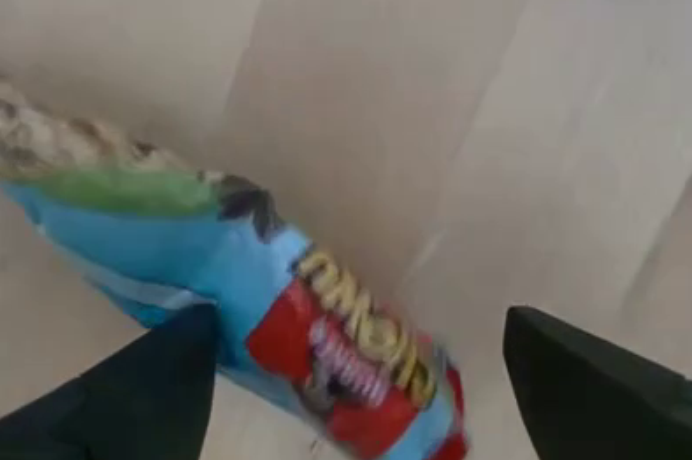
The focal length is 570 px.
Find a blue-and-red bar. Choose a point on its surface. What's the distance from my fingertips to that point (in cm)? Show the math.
Where the fingertips would meet: at (359, 346), depth ≈ 10.9 cm
Blue-and-red bar: at (165, 232), depth ≈ 9.6 cm
Forward = object depth - fingertip depth = 9.6 - 10.9 = -1.3 cm
Right of the fingertips ≈ -3.4 cm
Down from the fingertips ≈ -2.1 cm
Distance = √(forward² + right² + down²) = √((-1.3)² + (-3.4)² + (-2.1)²) = 4.2 cm
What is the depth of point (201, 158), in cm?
11.9
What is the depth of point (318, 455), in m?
0.135
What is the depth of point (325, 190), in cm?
12.1
